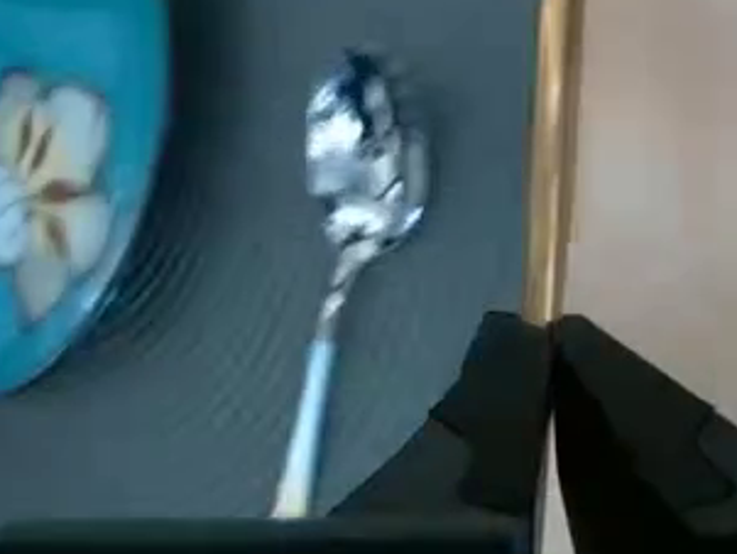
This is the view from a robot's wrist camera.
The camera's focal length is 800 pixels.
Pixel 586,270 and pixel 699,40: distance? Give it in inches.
Roughly 2.3 inches.
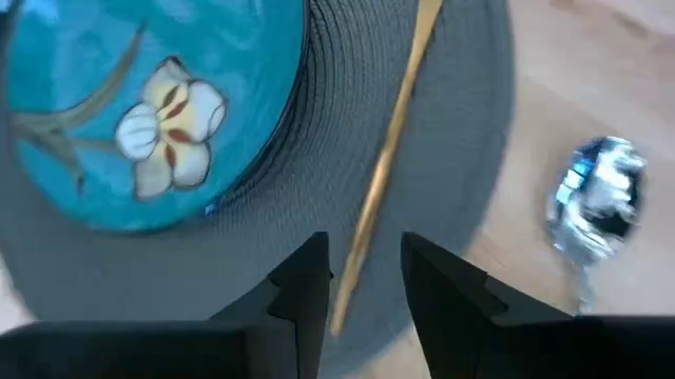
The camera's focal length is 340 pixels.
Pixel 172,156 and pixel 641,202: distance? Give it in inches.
Roughly 9.4 inches.
